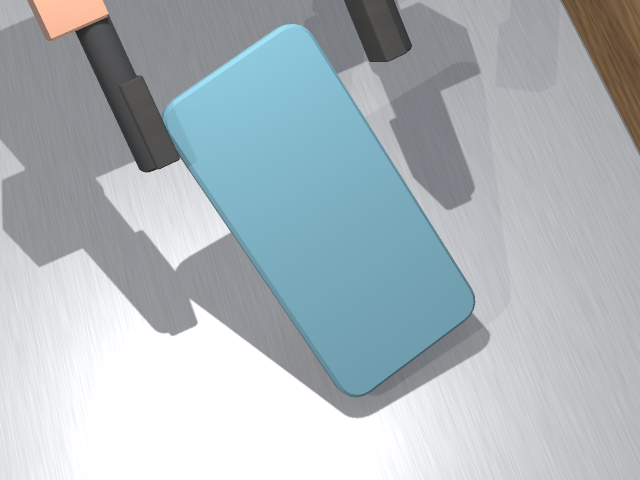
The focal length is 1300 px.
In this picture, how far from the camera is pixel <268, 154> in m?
0.530 m.

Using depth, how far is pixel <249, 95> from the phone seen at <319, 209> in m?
0.056 m.

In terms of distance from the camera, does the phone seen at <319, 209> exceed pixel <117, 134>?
No.

